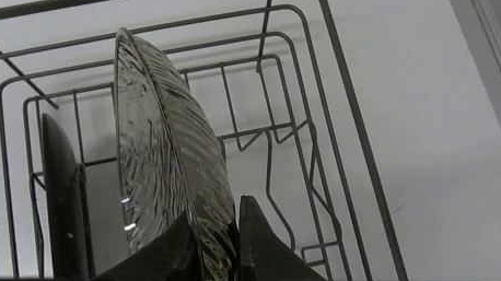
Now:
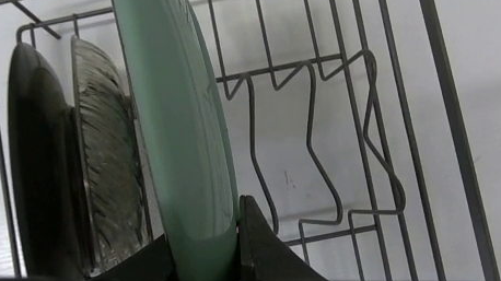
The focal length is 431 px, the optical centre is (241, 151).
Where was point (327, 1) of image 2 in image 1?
[279, 81]
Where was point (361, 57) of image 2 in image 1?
[306, 125]
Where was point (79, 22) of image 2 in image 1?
[77, 95]
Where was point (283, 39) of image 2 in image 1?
[246, 111]
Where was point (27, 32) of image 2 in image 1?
[33, 103]
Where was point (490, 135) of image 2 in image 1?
[408, 184]
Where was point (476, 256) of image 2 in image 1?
out of view
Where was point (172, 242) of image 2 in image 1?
on the gripper
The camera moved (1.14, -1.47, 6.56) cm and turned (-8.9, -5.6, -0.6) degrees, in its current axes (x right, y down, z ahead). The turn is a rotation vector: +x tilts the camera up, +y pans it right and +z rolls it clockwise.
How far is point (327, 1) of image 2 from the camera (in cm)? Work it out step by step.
Match in image 1: (279, 81)
Lens distortion: small
With the camera's turn undone = (279, 81) rotated by (8.9, 5.6, 0.6) degrees = (326, 9)
Parallax in y = 9 - 1 = 8 px, too small to triangulate
Depth by eye ~ 29.4 cm
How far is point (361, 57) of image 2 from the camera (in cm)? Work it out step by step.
Match in image 1: (306, 125)
Lens distortion: small
With the camera's turn undone = (306, 125) rotated by (8.9, 5.6, 0.6) degrees = (353, 56)
Parallax in x = 353 - 361 = -8 px, too small to triangulate
Depth by eye ~ 29.0 cm
